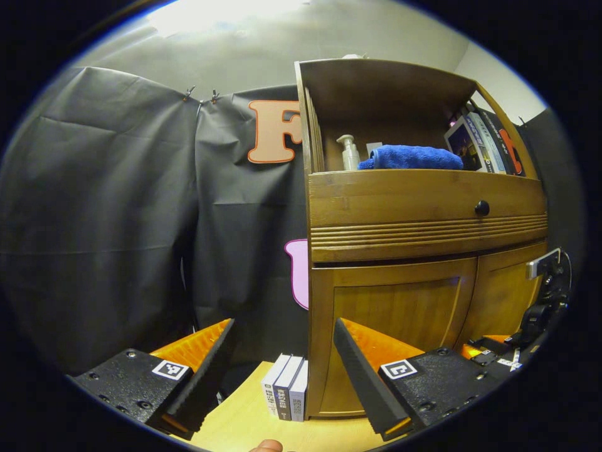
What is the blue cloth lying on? the wooden cabinet's open shelf
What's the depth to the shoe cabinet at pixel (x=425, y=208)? 24.3 cm.
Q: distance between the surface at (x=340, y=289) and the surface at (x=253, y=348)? 54.5 cm.
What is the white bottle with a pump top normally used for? dispensing liquid such as soap
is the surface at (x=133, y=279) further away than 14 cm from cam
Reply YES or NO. YES.
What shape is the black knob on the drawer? round
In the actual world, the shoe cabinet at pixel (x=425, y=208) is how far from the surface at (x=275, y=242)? 45.8 cm.
